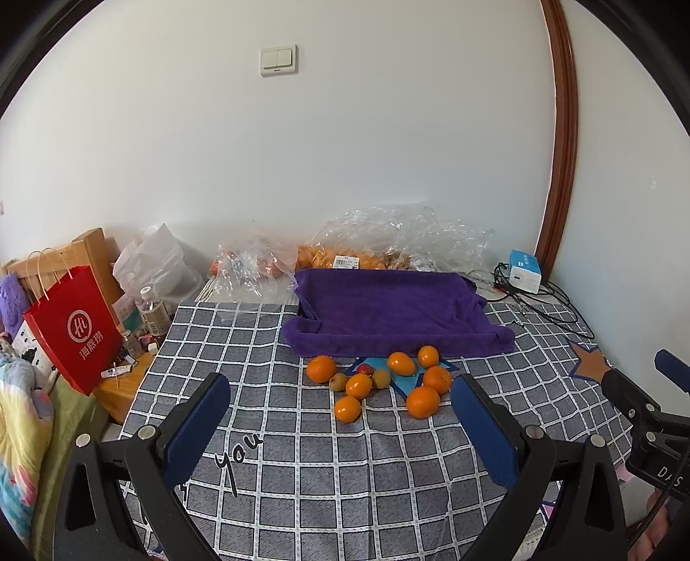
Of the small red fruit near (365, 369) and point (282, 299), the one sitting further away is point (282, 299).
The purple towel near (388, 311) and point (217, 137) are 58.2cm apart.
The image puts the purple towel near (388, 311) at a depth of 48.3cm.
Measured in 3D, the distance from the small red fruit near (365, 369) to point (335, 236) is 36.1cm.
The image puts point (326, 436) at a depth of 27.8cm.
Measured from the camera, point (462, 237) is 58.5cm away.
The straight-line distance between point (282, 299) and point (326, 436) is 28.4cm.
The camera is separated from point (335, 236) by 61.4cm.
